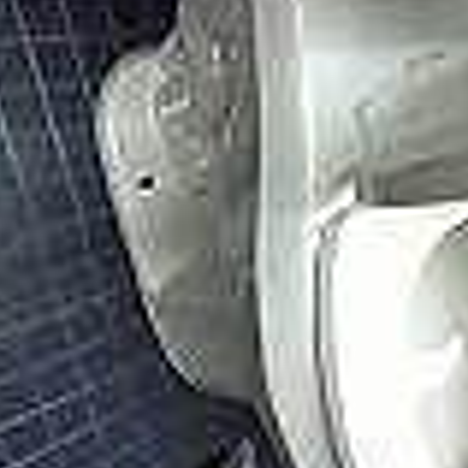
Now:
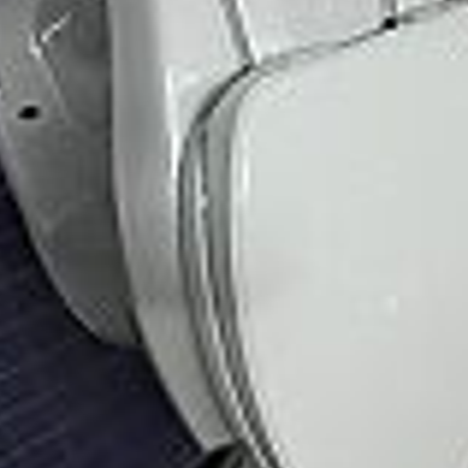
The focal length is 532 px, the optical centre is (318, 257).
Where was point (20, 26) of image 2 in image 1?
[141, 107]
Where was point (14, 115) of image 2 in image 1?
[133, 185]
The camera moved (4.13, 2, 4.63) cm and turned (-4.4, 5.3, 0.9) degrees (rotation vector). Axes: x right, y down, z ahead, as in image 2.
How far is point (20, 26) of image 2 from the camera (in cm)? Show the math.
Same point in image 1: (141, 107)
Lens distortion: small
Without the rotation = (141, 107) rotated by (4.4, -5.3, -0.9) degrees = (76, 59)
Disparity in x = 76 − 20 = 56 px
Pixels from centre = 76 − 318 = -242 px
Depth = (focal length × move right − pixels from centre × move ahead) / disparity = (532 × 4.13 − (-242) × 4.63) / 56 = (2197.16 − (-1120.46)) / 56 = 3317.62 / 56 = 59.2 cm
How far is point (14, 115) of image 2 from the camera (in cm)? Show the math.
Same point in image 1: (133, 185)
Lens distortion: small
Without the rotation = (133, 185) rotated by (4.4, -5.3, -0.9) degrees = (71, 143)
Disparity in x = 71 − 14 = 57 px
Pixels from centre = 71 − 318 = -247 px
Depth = (focal length × move right − pixels from centre × move ahead) / disparity = (532 × 4.13 − (-247) × 4.63) / 57 = (2197.16 − (-1143.61)) / 57 = 3340.77 / 57 = 58.6 cm
